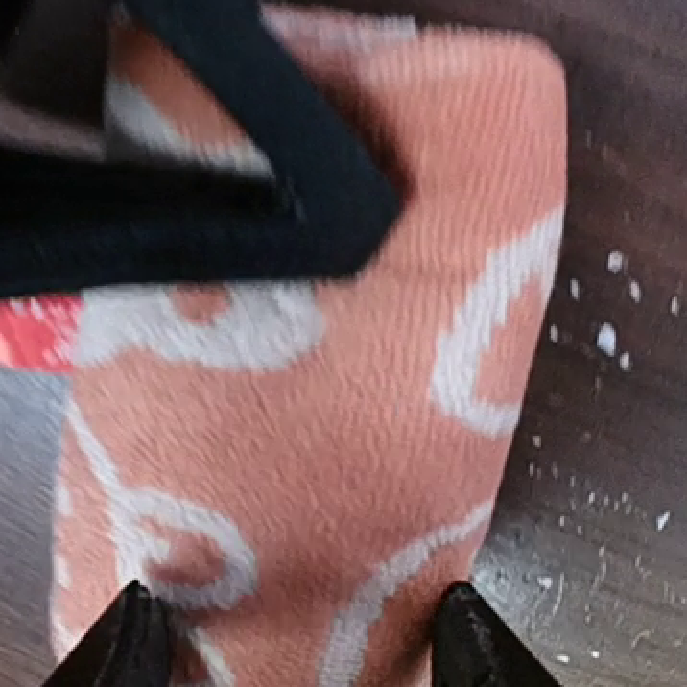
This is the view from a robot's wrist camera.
In the wrist camera image, what side-to-side and up-down translation aligns the tool tip with the cloth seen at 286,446 in meters? Use a full sentence. Lining the jaws up with the cloth requires a translation of 0.002 m left and 0.030 m up.
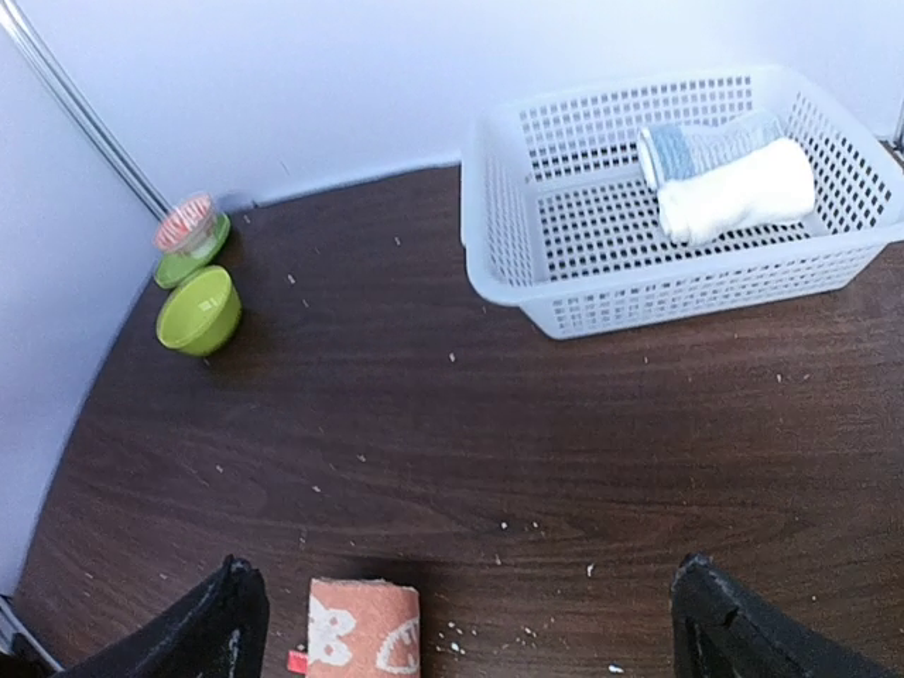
In the wrist camera image, what side-to-side and up-down translation aligns the tool tip with the cream-white towel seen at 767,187 in meters? Use a full sentence. Lining the jaws up with the cream-white towel requires a translation of 0.249 m right and 0.069 m up.
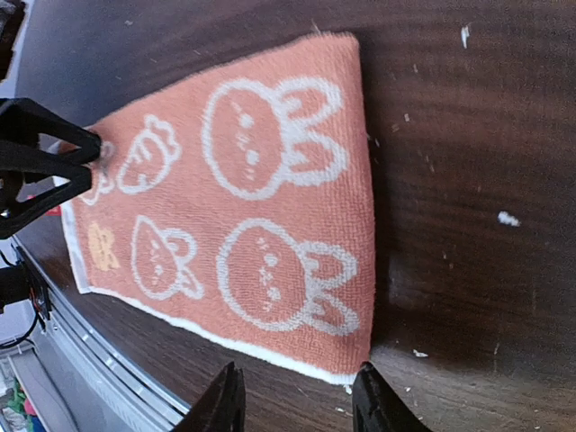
In the wrist camera image, what side-to-side and up-down translation aligns the tool tip with the cloth seen at 225,218 in meters? Use a full sentence. Lining the jaws up with the cloth seen at 225,218 requires a translation of 0.032 m left and 0.032 m up.
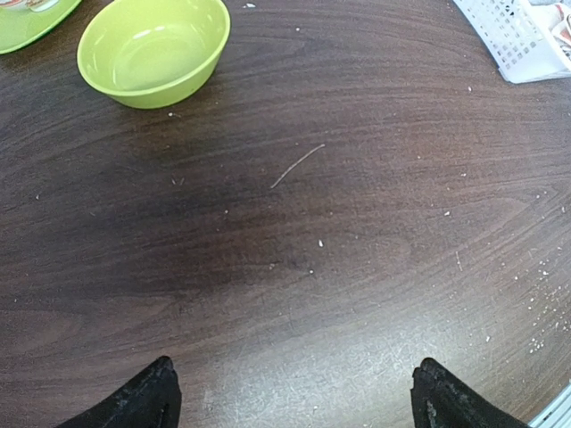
In the wrist camera image, what side-to-side and up-down translation aligns the tool tip with the green bowl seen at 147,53 in meters? Use a full sentence. Lining the jaws up with the green bowl requires a translation of 0.124 m left and 0.132 m up.
